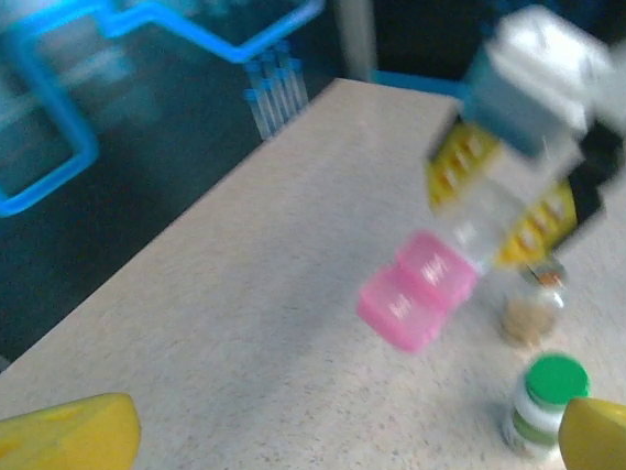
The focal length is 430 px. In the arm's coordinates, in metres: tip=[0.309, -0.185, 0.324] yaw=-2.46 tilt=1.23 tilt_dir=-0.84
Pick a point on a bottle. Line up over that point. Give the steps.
Bottle: pixel (555, 380)
Spot straight below the gripper: below the picture
Gap right in the picture ≈ 0.118 m
Gap up in the picture ≈ 0.105 m
Picture right, in the arm's axes = (cos(yaw), sin(yaw)) = (cos(-2.46), sin(-2.46)) = (-0.777, -0.630)
Picture up, in the arm's axes = (-sin(yaw), cos(yaw)) = (0.630, -0.777)
Move = gap right × picture right + gap up × picture up = 0.118 × (-0.777, -0.630) + 0.105 × (0.630, -0.777) = (-0.026, -0.156) m
Target = tip + move = (0.309, -0.185) + (-0.026, -0.156) = (0.283, -0.341) m
Distance to move = √((-0.026)² + (-0.156)²) = 0.158 m
Already lined up (within 0.02 m)? 0.158 ≥ 0.02, so no
